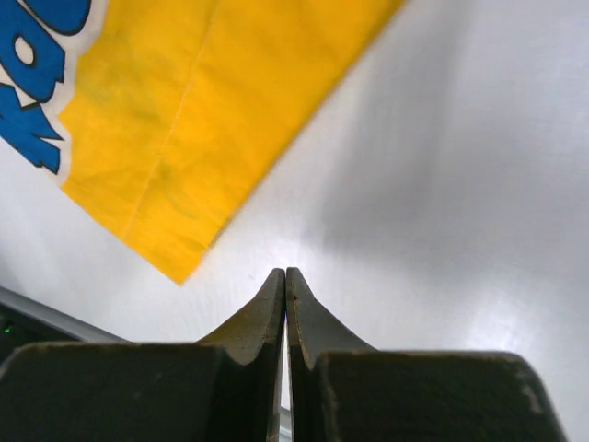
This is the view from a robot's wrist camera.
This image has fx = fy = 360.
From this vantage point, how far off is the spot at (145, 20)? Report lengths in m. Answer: That's 0.131 m.
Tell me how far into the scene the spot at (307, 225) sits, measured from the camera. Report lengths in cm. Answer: 15.6 cm, roughly.
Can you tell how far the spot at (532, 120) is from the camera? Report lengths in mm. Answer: Roughly 101 mm from the viewpoint.
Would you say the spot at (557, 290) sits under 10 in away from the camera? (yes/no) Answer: Yes.
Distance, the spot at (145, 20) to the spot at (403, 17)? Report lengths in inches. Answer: Estimated: 3.6 in.
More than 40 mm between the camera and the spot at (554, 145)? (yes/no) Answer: Yes.
